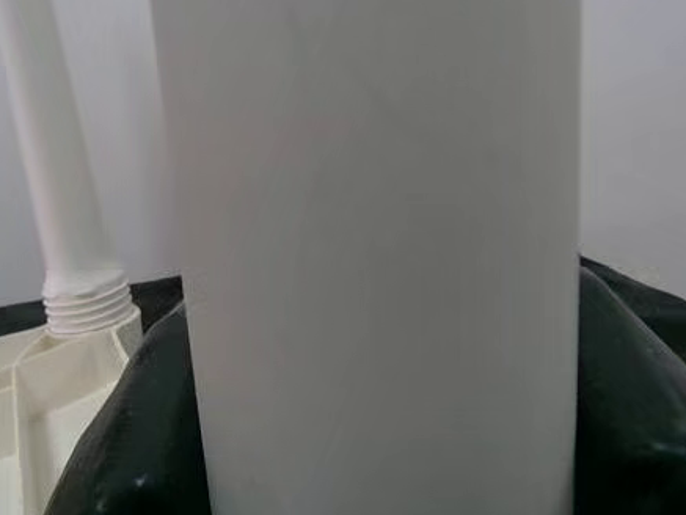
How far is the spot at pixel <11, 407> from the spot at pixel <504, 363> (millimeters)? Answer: About 304 mm.
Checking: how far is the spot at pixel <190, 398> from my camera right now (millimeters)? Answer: It's 63 mm away.
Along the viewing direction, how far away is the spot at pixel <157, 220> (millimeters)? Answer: Approximately 548 mm.
